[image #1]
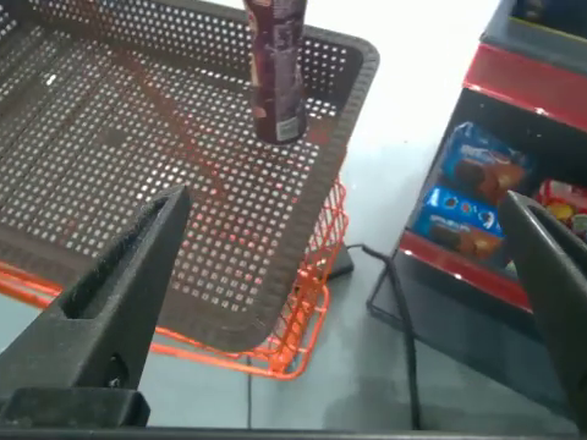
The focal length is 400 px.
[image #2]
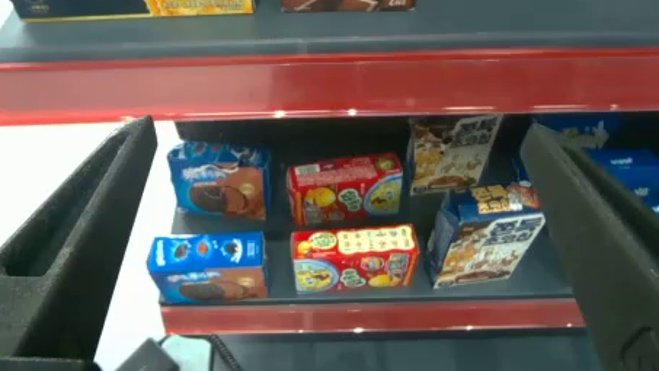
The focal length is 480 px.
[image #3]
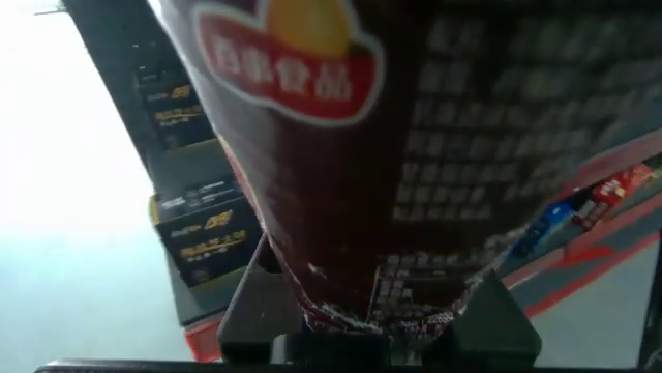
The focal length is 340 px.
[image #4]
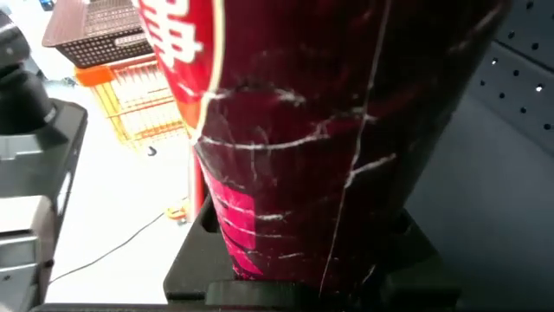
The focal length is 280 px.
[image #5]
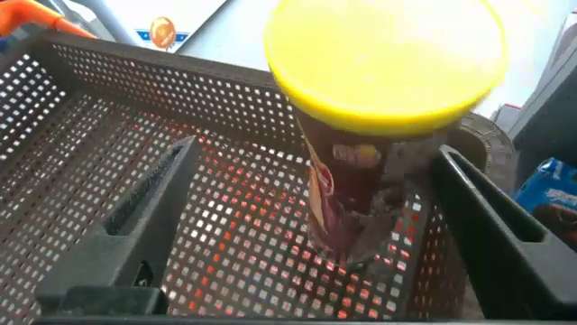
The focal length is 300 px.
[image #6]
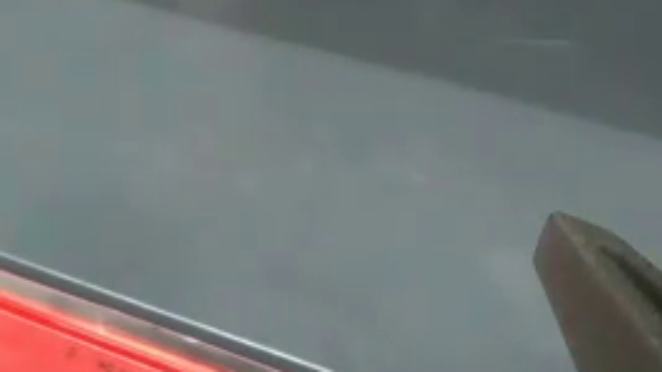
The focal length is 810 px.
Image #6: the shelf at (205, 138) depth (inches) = 11.6
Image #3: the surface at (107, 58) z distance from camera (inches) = 14.7
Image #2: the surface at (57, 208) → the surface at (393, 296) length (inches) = 20.8
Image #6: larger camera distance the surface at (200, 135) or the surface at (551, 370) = surface at (200, 135)
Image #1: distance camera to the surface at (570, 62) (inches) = 12.6
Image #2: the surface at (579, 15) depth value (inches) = 11.2
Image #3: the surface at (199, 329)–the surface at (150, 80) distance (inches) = 11.0
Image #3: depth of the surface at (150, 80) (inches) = 15.3
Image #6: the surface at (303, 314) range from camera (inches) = 9.9
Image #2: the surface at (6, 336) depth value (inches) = 2.6
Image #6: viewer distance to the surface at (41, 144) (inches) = 11.0
